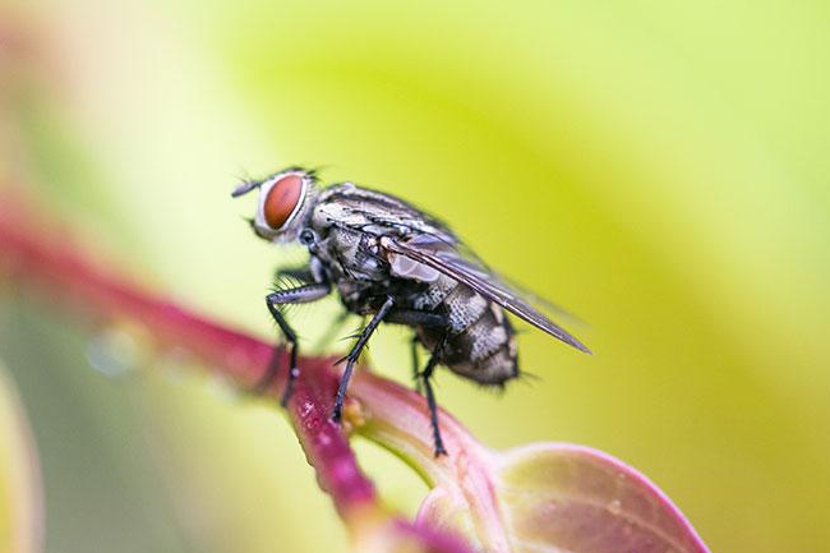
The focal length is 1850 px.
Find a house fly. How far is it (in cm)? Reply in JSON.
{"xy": [393, 280], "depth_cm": 5.2}
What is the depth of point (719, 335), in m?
0.06
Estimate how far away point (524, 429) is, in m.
0.06
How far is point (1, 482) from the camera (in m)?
0.04
